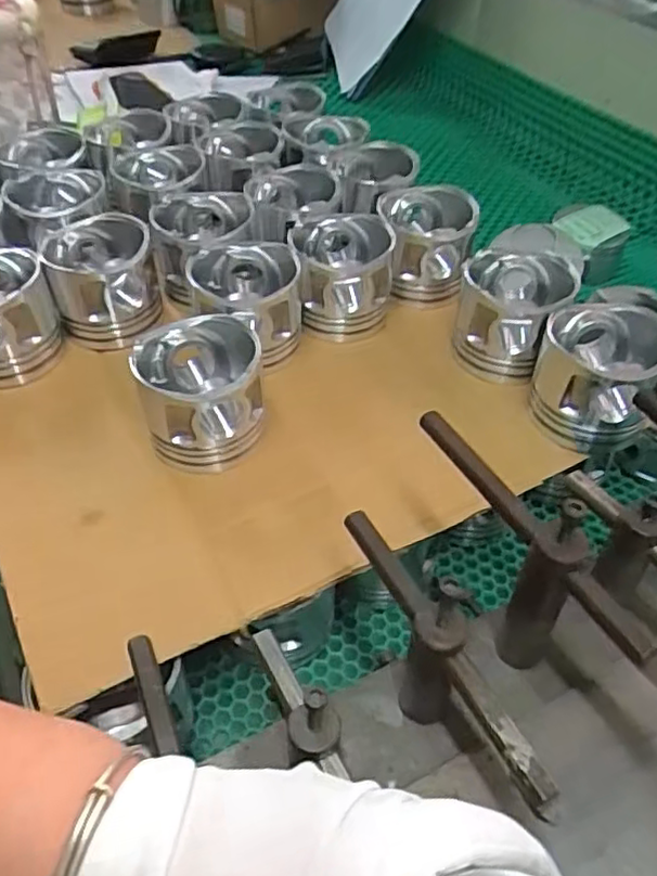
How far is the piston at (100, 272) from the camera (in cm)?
56.3
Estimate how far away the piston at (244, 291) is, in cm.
55.2
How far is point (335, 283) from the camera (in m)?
0.540
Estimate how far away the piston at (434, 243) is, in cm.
59.9
